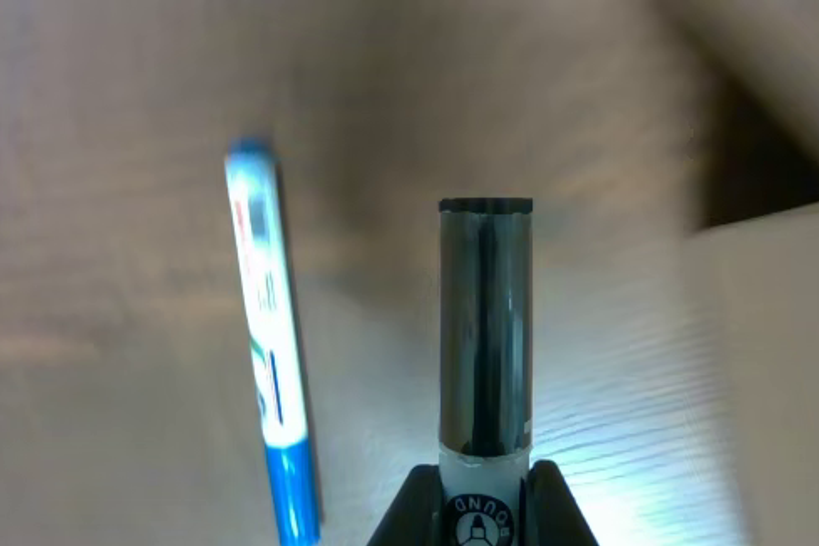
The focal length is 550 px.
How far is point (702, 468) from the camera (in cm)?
20.8
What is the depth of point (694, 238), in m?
0.204
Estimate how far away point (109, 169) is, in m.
0.197
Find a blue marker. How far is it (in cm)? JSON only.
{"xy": [252, 159], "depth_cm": 18.9}
